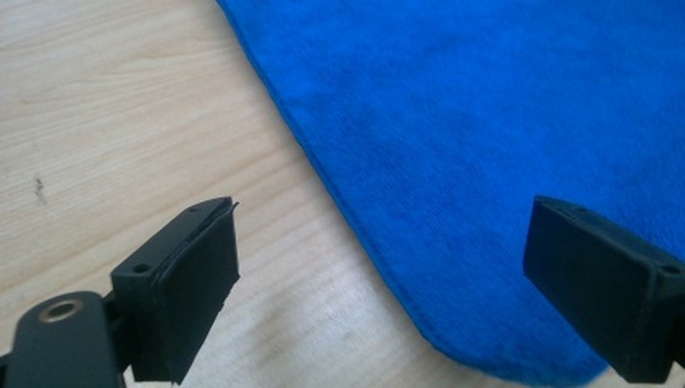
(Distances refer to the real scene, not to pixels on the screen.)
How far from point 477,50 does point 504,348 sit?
0.149 m

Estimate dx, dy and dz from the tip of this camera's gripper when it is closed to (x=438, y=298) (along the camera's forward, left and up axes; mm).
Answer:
(7, -23, -28)

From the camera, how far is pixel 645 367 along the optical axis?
6.5cm

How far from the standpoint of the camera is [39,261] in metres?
0.134

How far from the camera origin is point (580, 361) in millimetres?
97

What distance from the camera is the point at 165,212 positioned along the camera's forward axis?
14.4 cm

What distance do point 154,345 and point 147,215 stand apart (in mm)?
94

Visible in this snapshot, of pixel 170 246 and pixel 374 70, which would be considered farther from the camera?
pixel 374 70

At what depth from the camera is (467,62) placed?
0.600 feet

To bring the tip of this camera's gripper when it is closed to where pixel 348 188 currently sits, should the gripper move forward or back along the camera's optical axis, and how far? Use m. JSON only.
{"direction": "forward", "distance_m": 0.030}

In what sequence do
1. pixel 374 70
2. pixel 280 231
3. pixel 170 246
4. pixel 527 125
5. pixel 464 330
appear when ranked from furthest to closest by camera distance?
pixel 374 70, pixel 527 125, pixel 280 231, pixel 464 330, pixel 170 246

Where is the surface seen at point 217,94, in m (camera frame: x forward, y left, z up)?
(0.180, 0.065, 0.051)

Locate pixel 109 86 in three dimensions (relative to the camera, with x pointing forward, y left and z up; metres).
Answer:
(0.185, 0.124, 0.057)

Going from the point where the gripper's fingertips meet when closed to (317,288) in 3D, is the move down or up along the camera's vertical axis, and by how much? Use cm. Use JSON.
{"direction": "down", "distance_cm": 2.6}

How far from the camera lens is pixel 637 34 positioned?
193 mm

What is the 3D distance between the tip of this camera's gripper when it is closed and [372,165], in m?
0.042

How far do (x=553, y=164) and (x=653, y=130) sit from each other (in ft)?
0.175

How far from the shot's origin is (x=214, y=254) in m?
0.080

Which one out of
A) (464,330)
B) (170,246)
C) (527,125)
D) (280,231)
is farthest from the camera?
(527,125)

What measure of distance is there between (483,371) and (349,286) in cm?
5.0

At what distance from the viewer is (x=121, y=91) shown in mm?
183

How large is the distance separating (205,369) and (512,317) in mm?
103

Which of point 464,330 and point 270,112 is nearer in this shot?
point 464,330

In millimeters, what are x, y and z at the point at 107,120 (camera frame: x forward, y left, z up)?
(172, 116, 36)

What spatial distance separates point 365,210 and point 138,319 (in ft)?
0.297

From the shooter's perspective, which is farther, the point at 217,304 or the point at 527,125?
the point at 527,125

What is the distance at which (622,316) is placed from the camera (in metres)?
0.067
